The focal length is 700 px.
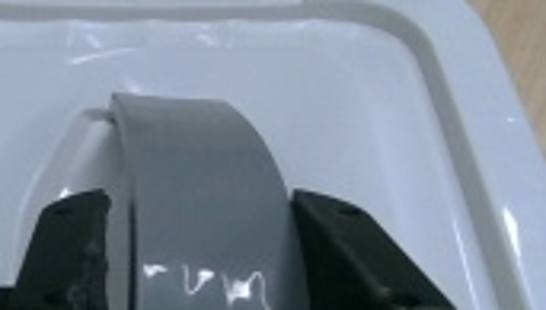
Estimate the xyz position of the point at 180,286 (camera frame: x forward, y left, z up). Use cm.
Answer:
(8.2, 1.1, -1.6)

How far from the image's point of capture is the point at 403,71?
0.175 m

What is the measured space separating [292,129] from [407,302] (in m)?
0.091

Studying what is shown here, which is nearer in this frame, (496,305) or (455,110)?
(496,305)

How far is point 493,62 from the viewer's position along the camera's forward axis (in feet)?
0.587

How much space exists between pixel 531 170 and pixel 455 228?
0.068 feet

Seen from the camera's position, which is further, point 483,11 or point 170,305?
point 483,11

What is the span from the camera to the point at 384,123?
16.5 centimetres

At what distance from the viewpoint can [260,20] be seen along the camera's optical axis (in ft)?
0.594

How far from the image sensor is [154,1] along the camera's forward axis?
0.582ft

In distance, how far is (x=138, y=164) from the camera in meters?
0.093

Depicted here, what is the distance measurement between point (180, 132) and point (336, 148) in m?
0.064

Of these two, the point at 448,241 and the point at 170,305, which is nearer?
the point at 170,305

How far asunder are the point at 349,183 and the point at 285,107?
0.080 ft

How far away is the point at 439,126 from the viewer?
0.551 feet

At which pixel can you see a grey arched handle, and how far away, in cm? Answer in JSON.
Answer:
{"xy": [196, 298], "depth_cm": 8.2}

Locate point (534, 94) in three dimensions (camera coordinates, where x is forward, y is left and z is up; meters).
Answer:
(0.192, -0.064, 0.015)

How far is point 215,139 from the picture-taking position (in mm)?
102
